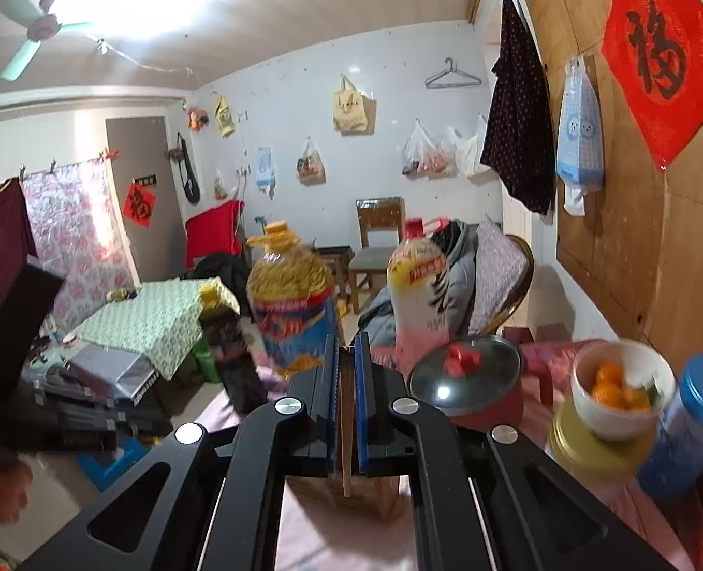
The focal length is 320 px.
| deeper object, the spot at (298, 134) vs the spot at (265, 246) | The spot at (298, 134). |
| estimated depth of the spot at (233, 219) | 2.67 metres. |
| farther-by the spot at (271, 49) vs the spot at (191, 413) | 0.37 metres. |
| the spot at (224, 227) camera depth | 2.67 metres. |
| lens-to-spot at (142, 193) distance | 2.40 metres. |
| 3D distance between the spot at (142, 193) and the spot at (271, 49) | 1.73 metres. |
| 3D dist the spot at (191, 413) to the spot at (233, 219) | 1.73 metres. |
